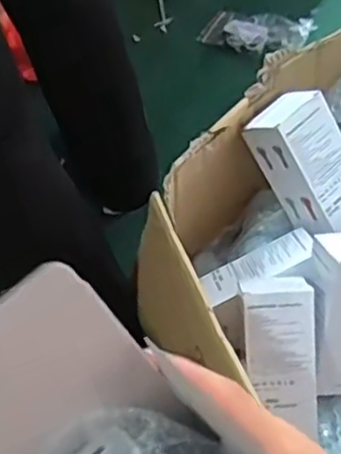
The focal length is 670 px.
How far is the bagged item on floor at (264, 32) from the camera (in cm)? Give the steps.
Endpoints: (201, 30), (309, 36)
True size: about 20.3 cm
Size in the image = sqrt((309 - 201)^2 + (36 - 30)^2) = 108 px
Depth = focal length * true size / size in the image = 670 * 20.3 / 108 = 125.9 cm
